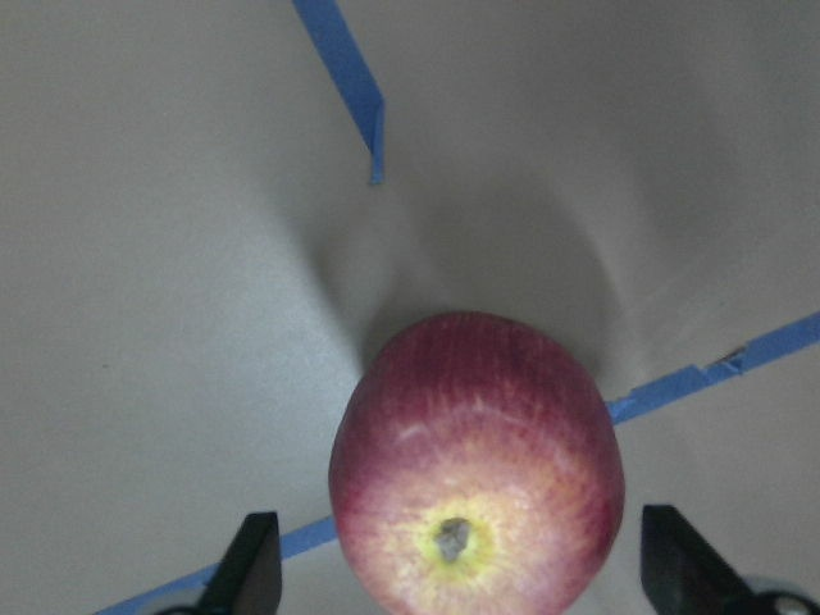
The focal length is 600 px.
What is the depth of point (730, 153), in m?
0.160
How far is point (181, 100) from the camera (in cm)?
16.1
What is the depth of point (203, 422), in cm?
19.8
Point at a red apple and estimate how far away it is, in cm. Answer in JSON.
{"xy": [477, 474], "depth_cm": 12.6}
